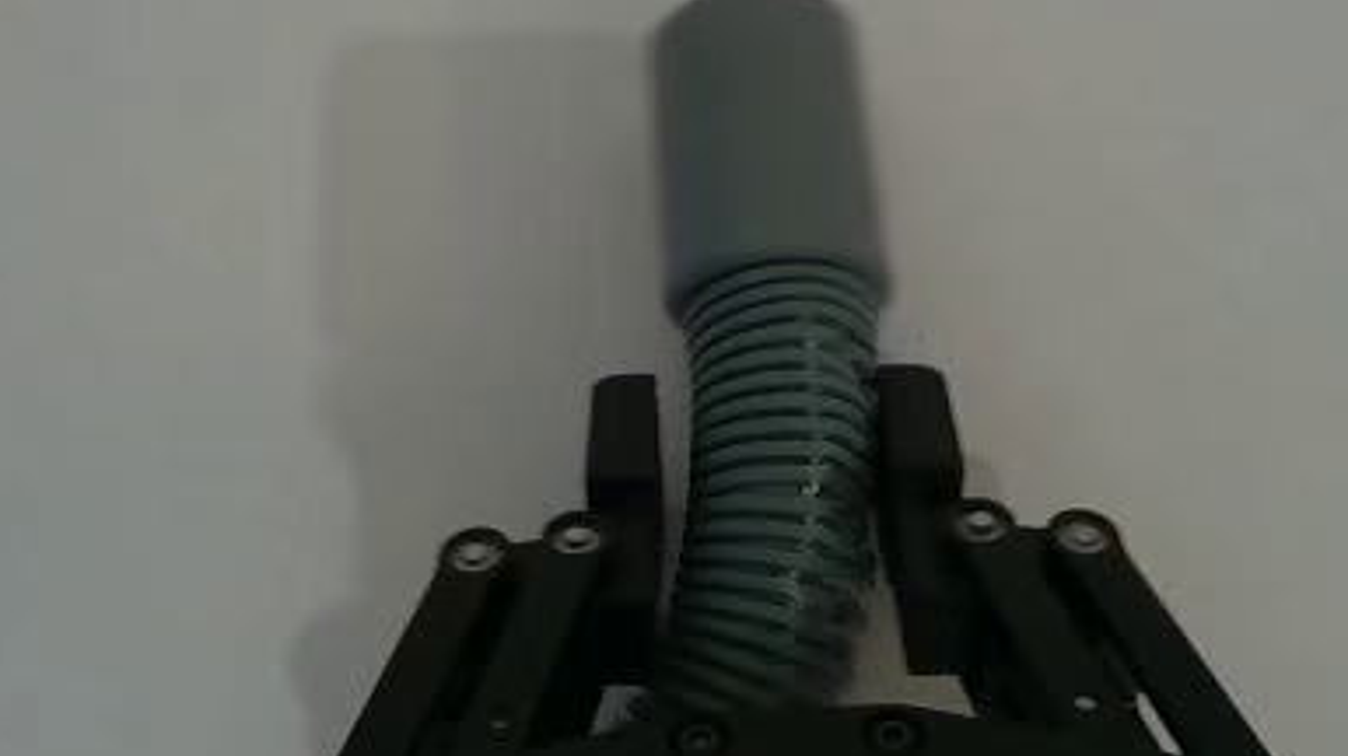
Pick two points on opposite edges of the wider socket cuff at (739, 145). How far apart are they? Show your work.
True size ≈ 2.7 cm
Endpoints: (657, 152), (869, 134)
Apparent size = √((869 - 657)² + (152 - 134)²) = 213 px
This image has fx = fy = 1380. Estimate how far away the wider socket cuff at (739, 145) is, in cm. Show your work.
Distance from the camera = focal length × true size / apparent size = 1380 × 2.7 / 213 = 17.5 cm
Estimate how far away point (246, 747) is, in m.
0.15
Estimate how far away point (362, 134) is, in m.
0.17
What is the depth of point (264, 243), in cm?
16.8
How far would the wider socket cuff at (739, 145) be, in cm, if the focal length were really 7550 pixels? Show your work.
Distance from the camera = focal length × true size / apparent size = 7550 × 2.7 / 213 = 95.7 cm
